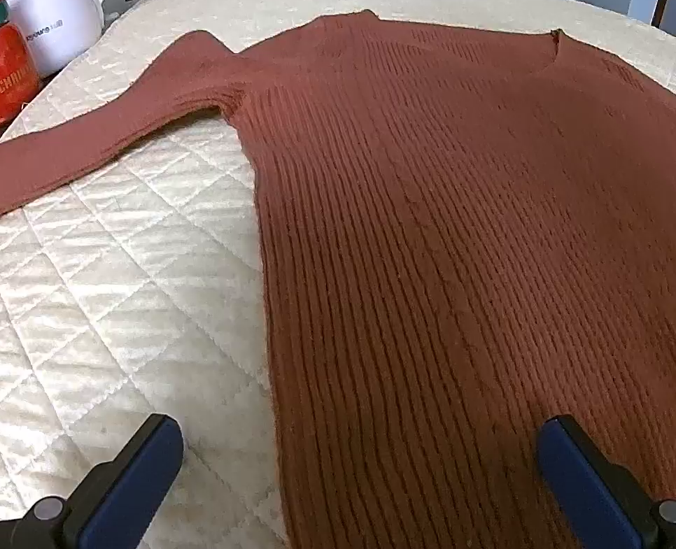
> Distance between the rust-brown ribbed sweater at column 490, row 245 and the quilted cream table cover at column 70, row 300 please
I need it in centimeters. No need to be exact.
I'd say 18 centimeters.
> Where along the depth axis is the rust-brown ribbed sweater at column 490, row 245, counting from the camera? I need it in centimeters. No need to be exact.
The camera is 16 centimeters from the rust-brown ribbed sweater at column 490, row 245.
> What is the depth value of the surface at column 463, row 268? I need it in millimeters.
154 millimeters from the camera.
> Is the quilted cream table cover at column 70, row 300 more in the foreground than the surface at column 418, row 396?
no
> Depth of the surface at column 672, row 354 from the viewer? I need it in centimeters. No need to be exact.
12 centimeters.
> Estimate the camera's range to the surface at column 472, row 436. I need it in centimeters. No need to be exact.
11 centimeters.
